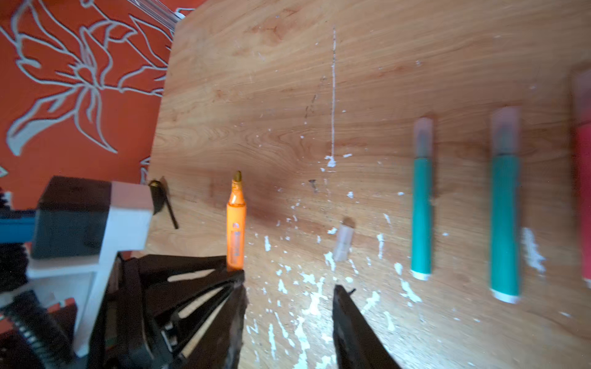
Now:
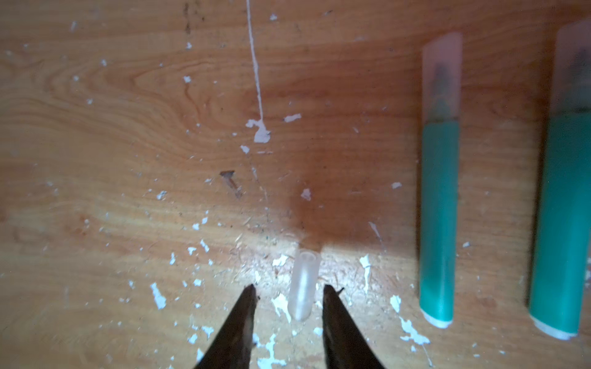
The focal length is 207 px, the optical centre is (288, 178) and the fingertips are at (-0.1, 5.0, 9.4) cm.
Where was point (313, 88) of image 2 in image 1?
[359, 141]
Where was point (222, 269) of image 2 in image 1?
[301, 232]
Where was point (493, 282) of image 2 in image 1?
[466, 263]
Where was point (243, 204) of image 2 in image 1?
[317, 197]
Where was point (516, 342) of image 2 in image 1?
[487, 313]
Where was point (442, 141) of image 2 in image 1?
[420, 168]
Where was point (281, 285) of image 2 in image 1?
[331, 246]
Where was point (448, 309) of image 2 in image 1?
[423, 266]
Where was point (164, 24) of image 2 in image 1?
[297, 114]
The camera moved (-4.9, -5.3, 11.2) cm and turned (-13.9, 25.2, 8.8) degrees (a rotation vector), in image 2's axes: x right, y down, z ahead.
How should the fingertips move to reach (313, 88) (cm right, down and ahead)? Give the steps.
In image 1: (359, 141)
Lens distortion: small
Corrected for the turn = (359, 141) rotated by (13.9, -25.2, -8.8) degrees = (256, 84)
Parallax in x = 256 - 313 = -57 px
Pixels from centre = 256 - 288 = -32 px
Depth = (focal length * move right - pixels from centre * move ahead) / parallax = (207 * (-4.9) - (-32) * 11.2) / (-57) = (-1014.3 - (-358.4)) / (-57) = -655.9 / (-57) = 11.5 cm
Right of the camera ~ 1.3 cm
Down from the camera ~ -4.7 cm
From the fingertips = (right, down, depth) - fingertips = (1.3, -4.7, 11.5) - (-0.1, 5.0, 9.4) = (1.4, -9.7, 2.1) cm
Between the fingers? no
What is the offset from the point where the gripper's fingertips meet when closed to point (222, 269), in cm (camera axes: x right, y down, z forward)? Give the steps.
In image 1: (301, 232)
Lens distortion: small
Corrected for the turn = (301, 232) rotated by (13.9, -25.2, -8.8) degrees = (212, 186)
Parallax in y = 186 - 269 = -83 px
Pixels from centre = 186 - 178 = 8 px
Depth = (focal length * move down - pixels from centre * move ahead) / parallax = (207 * (-5.3) - 8 * 11.2) / (-83) = (-1097.1 - 89.6) / (-83) = -1186.7 / (-83) = 14.3 cm
Right of the camera ~ -4.6 cm
Down from the camera ~ 5.9 cm
From the fingertips = (right, down, depth) - fingertips = (-4.6, 5.9, 14.3) - (-0.1, 5.0, 9.4) = (-4.5, 0.9, 4.9) cm
Between the fingers? no
